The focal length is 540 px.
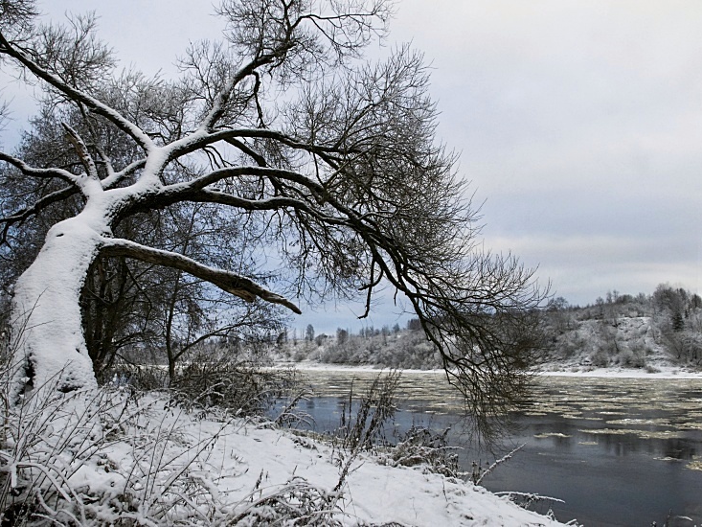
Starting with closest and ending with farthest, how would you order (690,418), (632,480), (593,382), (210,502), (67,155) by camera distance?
(210,502), (67,155), (632,480), (690,418), (593,382)

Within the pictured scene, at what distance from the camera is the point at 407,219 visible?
27.4ft

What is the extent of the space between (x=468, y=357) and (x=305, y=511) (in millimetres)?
6054

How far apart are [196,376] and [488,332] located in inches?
220

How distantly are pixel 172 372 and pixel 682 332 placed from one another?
73927 mm

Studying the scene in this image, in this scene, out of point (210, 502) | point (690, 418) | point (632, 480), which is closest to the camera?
point (210, 502)

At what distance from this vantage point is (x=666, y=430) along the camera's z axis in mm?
19184

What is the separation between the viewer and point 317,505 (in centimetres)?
387

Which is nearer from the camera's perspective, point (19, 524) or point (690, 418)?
point (19, 524)

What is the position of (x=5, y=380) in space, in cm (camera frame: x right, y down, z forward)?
(-204, 69, 317)

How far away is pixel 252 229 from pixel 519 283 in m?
5.65

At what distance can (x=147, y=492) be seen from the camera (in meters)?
2.93

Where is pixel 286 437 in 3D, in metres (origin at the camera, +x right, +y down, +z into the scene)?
(-0.99, 2.69, 8.34)

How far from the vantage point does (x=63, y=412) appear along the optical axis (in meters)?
4.11

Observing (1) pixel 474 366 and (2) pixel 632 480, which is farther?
(2) pixel 632 480

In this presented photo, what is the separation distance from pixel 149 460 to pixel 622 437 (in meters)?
17.8

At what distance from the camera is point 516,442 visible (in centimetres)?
1620

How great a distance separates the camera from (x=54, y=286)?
240 inches

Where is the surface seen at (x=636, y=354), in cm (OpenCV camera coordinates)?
(3294, 1044, 6274)

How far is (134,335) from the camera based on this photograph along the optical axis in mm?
10860

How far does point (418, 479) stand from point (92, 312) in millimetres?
6972

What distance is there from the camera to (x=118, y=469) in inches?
139
